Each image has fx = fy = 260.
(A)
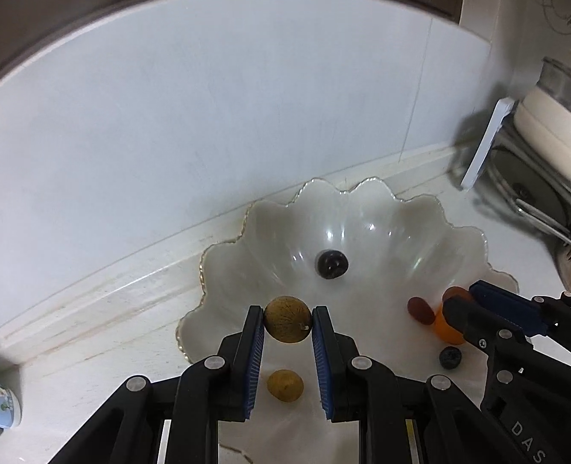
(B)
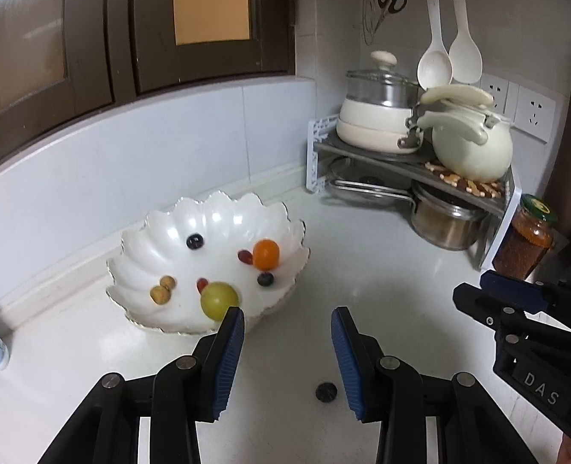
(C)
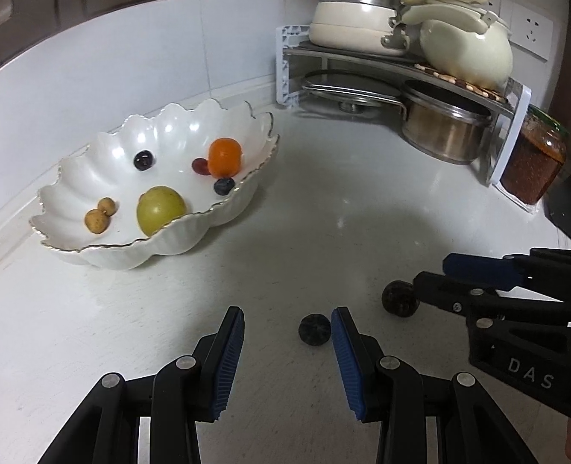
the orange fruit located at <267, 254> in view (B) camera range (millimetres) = 363
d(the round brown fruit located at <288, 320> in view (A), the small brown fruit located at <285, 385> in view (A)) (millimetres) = 92
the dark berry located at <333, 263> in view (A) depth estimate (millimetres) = 242
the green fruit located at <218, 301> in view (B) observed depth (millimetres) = 295
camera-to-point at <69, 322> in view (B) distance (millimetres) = 298
